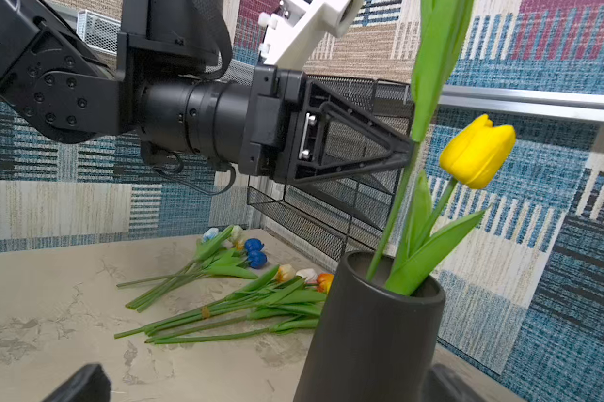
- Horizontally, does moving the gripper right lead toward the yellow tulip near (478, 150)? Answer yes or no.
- Yes
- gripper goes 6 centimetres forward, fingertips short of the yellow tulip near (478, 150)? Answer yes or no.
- Yes
